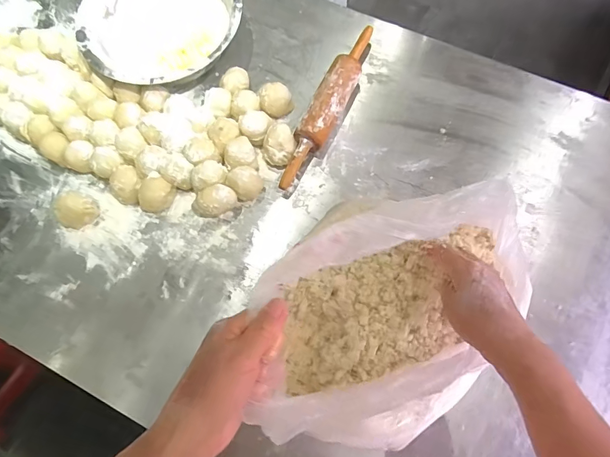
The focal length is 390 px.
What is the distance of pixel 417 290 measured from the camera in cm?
48.4

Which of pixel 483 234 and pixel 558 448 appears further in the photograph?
pixel 483 234

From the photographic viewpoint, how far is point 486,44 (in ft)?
5.52

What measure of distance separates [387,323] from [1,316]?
23.27 inches

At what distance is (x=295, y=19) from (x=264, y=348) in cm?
66.5

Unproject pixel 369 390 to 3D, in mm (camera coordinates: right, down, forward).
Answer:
(56, 142, 342)

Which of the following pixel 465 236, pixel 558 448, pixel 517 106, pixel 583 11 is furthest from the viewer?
pixel 583 11

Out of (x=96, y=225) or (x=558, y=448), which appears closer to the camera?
(x=558, y=448)

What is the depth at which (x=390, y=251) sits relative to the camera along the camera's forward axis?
51.4cm

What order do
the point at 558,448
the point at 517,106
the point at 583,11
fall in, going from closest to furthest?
the point at 558,448, the point at 517,106, the point at 583,11

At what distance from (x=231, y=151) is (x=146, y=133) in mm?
149

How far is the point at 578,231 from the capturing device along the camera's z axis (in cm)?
61.0

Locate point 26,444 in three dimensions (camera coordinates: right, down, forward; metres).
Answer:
(-0.949, 0.736, 1.332)

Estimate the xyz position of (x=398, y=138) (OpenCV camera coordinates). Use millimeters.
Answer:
(163, -158, 684)

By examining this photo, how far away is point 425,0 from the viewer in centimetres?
178.2

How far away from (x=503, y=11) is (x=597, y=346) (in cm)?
165.2

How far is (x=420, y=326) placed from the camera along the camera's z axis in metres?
0.47

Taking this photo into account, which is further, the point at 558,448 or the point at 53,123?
the point at 53,123

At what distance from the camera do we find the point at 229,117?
2.186ft

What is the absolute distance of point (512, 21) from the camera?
1693 mm

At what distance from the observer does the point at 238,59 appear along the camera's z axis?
0.73 m

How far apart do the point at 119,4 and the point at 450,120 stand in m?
0.64

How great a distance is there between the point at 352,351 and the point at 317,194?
0.28 meters
